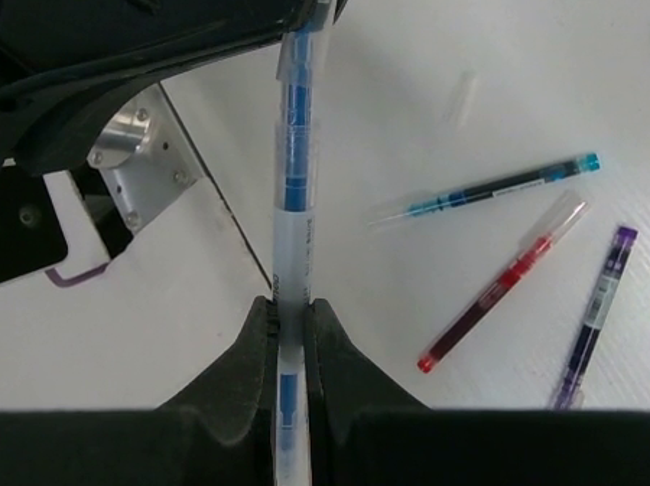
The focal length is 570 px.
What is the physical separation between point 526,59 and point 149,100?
0.286 metres

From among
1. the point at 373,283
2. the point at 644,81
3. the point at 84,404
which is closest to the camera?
the point at 644,81

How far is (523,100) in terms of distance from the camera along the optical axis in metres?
0.336

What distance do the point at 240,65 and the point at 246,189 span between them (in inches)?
3.69

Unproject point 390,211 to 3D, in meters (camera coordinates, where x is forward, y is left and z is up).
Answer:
(0.374, -0.043, 0.021)

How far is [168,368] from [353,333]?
0.165 metres

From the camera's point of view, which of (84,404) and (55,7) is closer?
(55,7)

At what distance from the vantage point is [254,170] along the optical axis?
418 mm

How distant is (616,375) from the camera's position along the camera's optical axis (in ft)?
1.055

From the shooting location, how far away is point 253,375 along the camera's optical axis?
92 mm

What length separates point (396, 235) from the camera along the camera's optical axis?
0.373 meters

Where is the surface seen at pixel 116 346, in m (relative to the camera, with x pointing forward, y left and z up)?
(0.480, 0.178, -0.089)

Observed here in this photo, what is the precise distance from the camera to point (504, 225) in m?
0.344

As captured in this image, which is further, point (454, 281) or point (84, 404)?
point (84, 404)

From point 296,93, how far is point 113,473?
3.82 inches

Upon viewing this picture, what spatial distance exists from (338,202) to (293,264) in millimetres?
258

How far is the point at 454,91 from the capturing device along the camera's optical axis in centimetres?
35.3

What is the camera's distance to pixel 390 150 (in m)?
0.372

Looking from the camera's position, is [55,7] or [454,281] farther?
[454,281]

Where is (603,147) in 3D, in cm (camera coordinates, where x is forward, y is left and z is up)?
(32.0, -15.5, 5.3)

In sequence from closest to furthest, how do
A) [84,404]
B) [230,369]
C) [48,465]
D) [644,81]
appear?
[48,465], [230,369], [644,81], [84,404]

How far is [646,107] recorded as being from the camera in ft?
1.016
